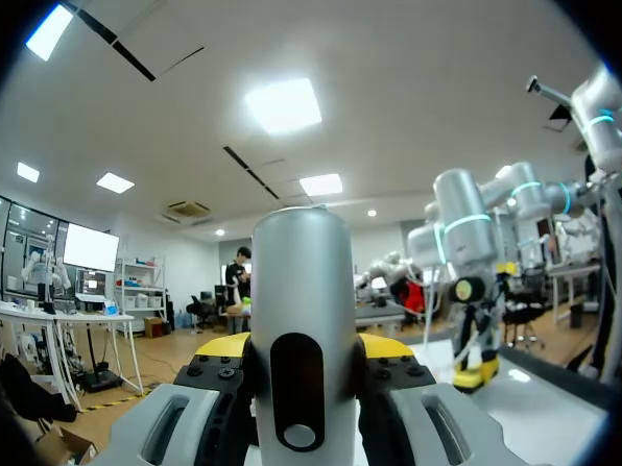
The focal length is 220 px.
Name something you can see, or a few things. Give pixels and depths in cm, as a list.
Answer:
- probe (302, 339): 7.8 cm

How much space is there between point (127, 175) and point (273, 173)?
2340mm

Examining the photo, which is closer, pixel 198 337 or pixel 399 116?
pixel 399 116

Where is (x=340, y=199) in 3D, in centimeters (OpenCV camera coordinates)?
(56.0, -63.0, 411.5)

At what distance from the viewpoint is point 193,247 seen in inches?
204.06

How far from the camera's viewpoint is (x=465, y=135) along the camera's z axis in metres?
2.156

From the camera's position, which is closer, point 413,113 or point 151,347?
point 413,113

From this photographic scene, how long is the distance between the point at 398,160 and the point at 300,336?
325.9cm

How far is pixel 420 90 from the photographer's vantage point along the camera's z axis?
1633 millimetres

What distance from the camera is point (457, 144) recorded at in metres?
2.368

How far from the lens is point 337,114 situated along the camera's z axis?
205.2cm

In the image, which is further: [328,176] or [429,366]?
[328,176]

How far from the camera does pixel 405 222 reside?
505.7cm

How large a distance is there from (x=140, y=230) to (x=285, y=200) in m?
3.382

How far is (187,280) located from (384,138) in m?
5.173

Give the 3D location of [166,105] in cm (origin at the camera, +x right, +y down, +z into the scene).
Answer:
(-139.9, -126.2, 154.9)

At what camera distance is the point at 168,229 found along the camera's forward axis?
458.8 cm

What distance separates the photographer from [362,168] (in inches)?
122.19
